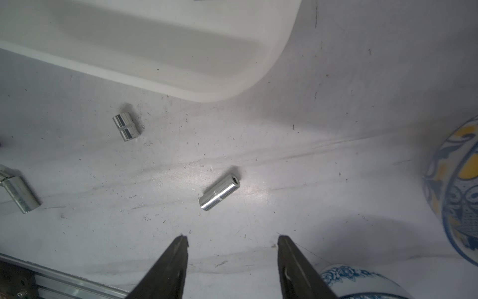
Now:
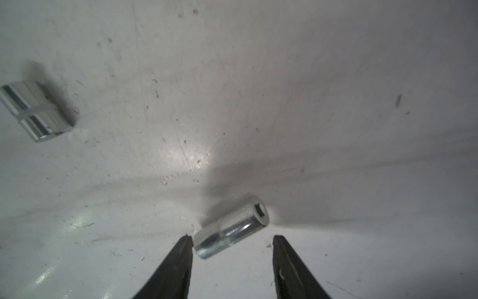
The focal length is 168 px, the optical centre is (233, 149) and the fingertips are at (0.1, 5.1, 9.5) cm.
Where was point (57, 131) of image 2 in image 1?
[134, 137]
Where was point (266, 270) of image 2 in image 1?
[242, 226]
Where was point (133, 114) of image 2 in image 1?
[173, 129]
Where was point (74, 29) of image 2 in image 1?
[152, 91]
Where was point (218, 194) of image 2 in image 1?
[213, 173]
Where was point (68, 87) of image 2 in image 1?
[142, 115]
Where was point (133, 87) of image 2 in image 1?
[175, 117]
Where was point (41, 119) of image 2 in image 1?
[129, 130]
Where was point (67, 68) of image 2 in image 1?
[144, 107]
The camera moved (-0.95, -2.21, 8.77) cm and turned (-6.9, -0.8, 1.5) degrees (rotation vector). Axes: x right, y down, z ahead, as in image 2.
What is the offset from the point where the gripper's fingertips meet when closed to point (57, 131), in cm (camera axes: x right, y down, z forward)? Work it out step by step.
Match in image 1: (134, 137)
Lens distortion: small
With the camera's turn undone = (134, 137) rotated by (6.9, 0.8, -1.5) degrees = (135, 119)
Shift in x = 135 - 57 = 78 px
Pixels from centre = 135 - 233 = -98 px
Depth = (focal length × move right - pixels from centre × move ahead) / shift = (168 × (-0.95) - (-98) × 8.77) / 78 = (-159.6 - (-859.46)) / 78 = 699.86 / 78 = 9.0 cm
Right of the camera = (x - centre x) × depth / focal length = (57 - 233) × 9.0 / 168 = -9.4 cm
Down from the camera = (y - centre y) × depth / focal length = (131 - 149) × 9.0 / 168 = -1.0 cm
Offset = (right, down, depth) - fingertips = (-9.4, -1.0, 9.0) - (0.1, 5.1, 9.5) = (-9.5, -6.1, -0.5) cm
Between the fingers? no
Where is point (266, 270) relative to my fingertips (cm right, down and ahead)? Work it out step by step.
Match in image 1: (242, 226)
Lens distortion: small
With the camera's turn undone = (242, 226) rotated by (6.9, 0.8, -1.5) degrees = (246, 202)
Shift in y = 202 - 270 = -68 px
Pixels from centre = 202 - 149 = 53 px
Depth = (focal length × move down - pixels from centre × move ahead) / shift = (168 × (-2.21) - 53 × 8.77) / (-68) = (-371.28 - 464.81) / (-68) = -836.09 / (-68) = 12.3 cm
Right of the camera ≈ 2.5 cm
Down from the camera ≈ 8.3 cm
Offset = (right, down, depth) - fingertips = (2.5, 8.3, 12.3) - (0.1, 5.1, 9.5) = (2.4, 3.2, 2.8) cm
Between the fingers? no
